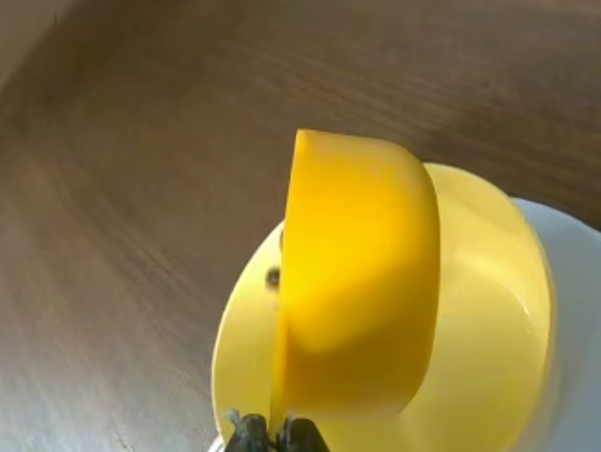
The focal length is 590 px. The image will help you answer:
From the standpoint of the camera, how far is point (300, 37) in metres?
0.451

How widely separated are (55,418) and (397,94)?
30.4 centimetres

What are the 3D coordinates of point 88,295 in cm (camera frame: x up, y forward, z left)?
(-5.2, 43.7, 15.8)

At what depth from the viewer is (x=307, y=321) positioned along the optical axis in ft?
0.345

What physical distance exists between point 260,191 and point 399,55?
12.3 cm

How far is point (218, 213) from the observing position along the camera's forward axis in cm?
39.9

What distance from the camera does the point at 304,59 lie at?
0.434 metres

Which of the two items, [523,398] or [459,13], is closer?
[523,398]

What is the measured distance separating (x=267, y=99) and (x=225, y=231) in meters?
0.110

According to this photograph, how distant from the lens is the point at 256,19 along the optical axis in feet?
1.652

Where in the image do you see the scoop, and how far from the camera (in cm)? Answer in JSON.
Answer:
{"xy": [358, 297], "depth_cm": 10.7}

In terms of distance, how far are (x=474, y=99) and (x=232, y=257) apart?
0.168 metres

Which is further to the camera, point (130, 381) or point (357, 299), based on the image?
point (130, 381)

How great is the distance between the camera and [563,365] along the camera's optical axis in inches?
7.43

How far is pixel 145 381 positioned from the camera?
1.172ft

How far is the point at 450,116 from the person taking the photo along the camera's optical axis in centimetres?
32.7

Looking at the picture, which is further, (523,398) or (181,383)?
(181,383)

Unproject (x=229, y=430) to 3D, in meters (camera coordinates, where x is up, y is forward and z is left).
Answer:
(-0.070, 0.203, 0.025)
